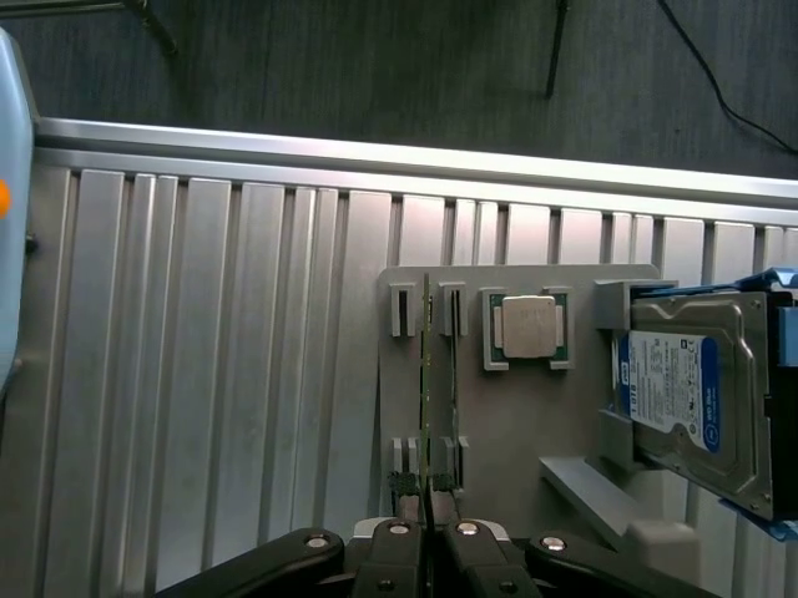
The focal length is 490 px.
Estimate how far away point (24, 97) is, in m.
0.332
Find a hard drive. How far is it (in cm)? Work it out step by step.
Position in the image: (707, 393)
Edge pixels: (706, 294), (706, 487)
Size in pixels = 487 - 294 = 193 px
Real size: about 10.0 cm
Depth = focal length * real size / size in pixels = 490 * 10.0 / 193 = 25.4 cm
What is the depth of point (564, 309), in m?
0.348
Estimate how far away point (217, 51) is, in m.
1.209
